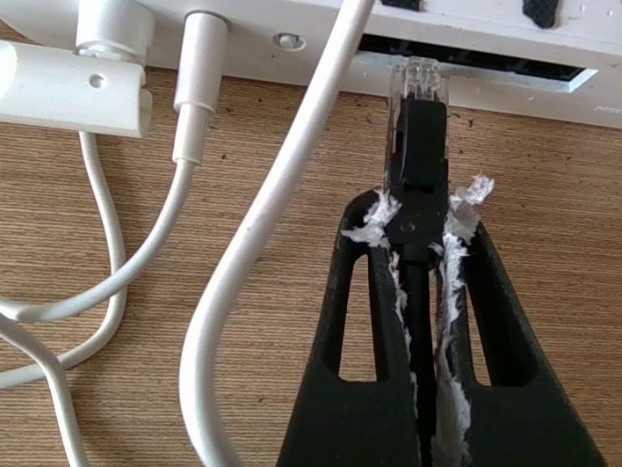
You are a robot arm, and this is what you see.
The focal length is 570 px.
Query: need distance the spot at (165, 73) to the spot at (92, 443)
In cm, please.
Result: approximately 8.9 centimeters
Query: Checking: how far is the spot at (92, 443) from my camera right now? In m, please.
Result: approximately 0.128 meters
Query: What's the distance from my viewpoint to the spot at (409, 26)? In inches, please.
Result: approximately 4.6 inches
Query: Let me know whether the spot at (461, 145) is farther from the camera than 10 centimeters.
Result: yes
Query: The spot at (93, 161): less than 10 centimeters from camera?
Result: no
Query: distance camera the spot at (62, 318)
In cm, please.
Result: approximately 13.1 centimeters
